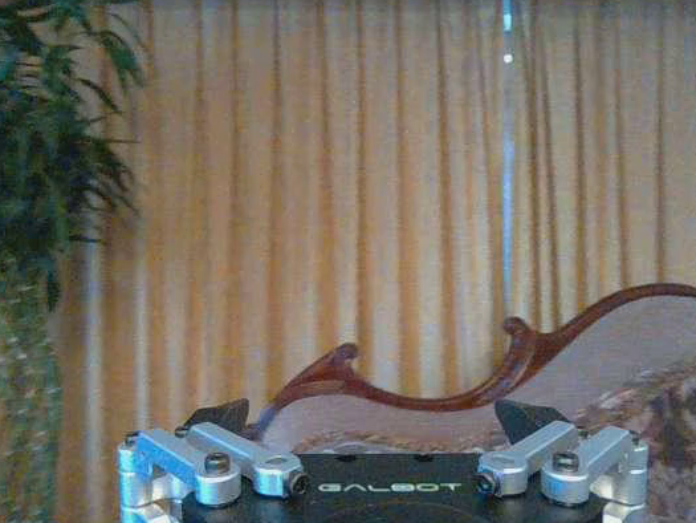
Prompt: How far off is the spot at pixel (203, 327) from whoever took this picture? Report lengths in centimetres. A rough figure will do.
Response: 218 centimetres, roughly.

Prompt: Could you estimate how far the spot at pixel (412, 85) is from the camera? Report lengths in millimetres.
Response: The camera is 2275 millimetres from the spot at pixel (412, 85).

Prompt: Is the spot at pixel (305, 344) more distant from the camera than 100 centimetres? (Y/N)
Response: Y.

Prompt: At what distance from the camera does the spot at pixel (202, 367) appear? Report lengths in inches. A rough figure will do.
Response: 86 inches, roughly.

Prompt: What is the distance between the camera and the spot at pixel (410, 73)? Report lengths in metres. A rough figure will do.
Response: Its depth is about 2.28 metres.

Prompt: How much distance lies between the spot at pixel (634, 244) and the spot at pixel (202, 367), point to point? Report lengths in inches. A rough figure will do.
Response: Just about 77 inches.

